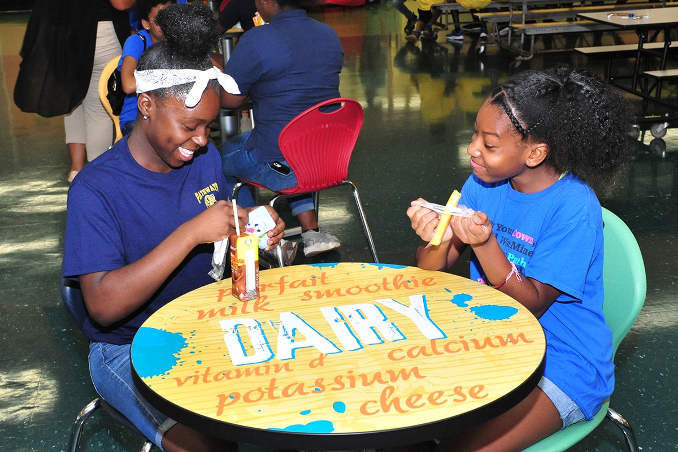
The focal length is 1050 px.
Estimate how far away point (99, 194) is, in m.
1.963
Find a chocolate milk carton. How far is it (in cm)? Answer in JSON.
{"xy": [244, 265], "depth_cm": 189.5}
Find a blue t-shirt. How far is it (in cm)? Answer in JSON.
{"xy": [559, 264], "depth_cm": 193.5}
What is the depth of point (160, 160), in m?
2.071
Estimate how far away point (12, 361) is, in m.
2.795
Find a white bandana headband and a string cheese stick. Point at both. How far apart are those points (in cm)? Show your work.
White bandana headband: at (183, 78), depth ≈ 199.0 cm
String cheese stick: at (444, 219), depth ≈ 195.0 cm
Offset across the image ≈ 56.0 cm
Depth offset = 199.0 - 195.0 = 4.0 cm
Total distance = √(offset across the image² + depth offset²) = √(56.0² + 4.0²) = 56.1 cm
